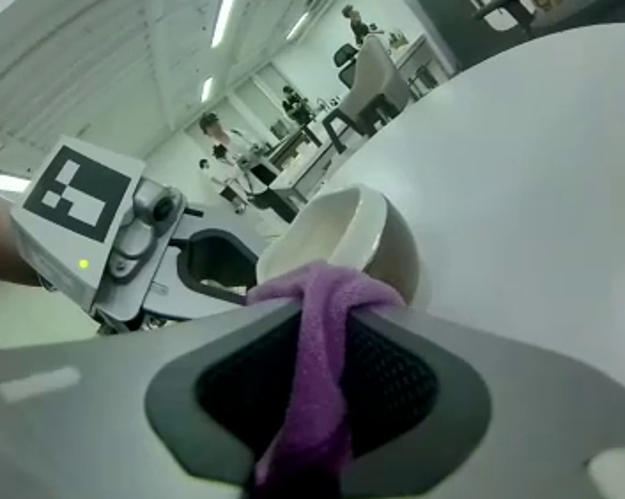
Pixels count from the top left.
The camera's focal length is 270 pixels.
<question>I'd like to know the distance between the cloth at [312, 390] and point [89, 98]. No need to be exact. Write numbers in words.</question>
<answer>three hundred eighty-six centimetres</answer>
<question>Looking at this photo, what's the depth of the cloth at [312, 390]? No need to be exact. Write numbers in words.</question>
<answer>ten centimetres</answer>
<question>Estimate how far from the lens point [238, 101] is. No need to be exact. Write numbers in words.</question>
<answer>four hundred eight centimetres</answer>
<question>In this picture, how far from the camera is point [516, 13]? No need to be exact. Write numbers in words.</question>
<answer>fifty-four centimetres</answer>
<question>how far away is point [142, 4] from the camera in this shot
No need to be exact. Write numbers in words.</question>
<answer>one hundred sixty-seven centimetres</answer>
